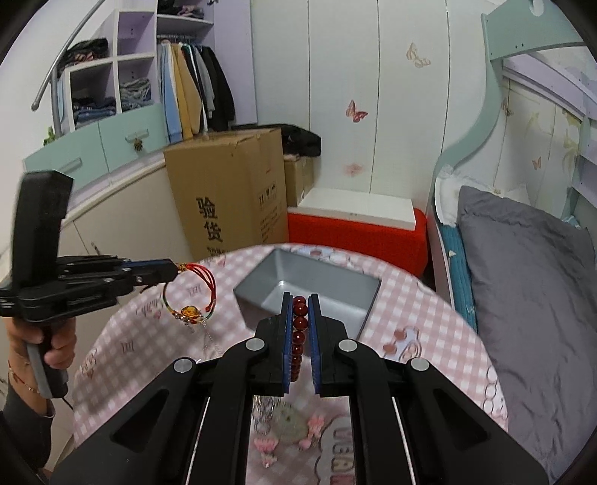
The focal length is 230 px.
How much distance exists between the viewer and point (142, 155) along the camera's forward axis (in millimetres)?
844

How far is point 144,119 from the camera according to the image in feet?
2.587

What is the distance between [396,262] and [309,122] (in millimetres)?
930

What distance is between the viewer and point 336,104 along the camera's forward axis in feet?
3.704

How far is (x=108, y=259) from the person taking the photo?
0.562 feet

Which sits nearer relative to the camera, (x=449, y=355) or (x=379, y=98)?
(x=449, y=355)

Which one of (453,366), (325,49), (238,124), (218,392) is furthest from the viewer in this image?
(238,124)

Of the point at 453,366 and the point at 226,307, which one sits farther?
the point at 226,307

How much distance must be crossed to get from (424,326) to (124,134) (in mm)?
1179

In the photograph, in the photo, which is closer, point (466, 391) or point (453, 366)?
point (466, 391)

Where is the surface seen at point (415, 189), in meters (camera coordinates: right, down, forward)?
(0.692, -0.316, 1.241)

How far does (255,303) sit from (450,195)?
46.56 inches

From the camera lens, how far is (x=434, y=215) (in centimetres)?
108.3

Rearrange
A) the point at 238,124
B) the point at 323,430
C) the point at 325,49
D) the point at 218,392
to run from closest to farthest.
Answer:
the point at 218,392, the point at 323,430, the point at 325,49, the point at 238,124

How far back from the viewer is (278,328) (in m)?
0.089

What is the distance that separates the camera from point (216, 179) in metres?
0.819

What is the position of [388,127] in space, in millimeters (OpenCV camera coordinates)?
(491, -629, 1106)

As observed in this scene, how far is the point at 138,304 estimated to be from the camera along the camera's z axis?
301 millimetres

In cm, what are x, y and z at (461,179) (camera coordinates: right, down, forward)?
(90.3, -35.1, 102.7)

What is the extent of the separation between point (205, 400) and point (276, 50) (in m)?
1.528

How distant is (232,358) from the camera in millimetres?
69

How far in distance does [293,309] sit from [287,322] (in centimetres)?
2.1

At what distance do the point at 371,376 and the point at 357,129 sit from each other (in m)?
1.340
